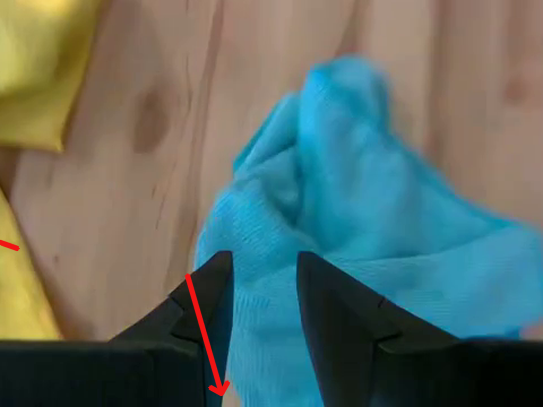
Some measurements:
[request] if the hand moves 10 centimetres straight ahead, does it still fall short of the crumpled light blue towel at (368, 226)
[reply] no
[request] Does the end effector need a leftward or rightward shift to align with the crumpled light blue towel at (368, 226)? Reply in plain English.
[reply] Right, I think.
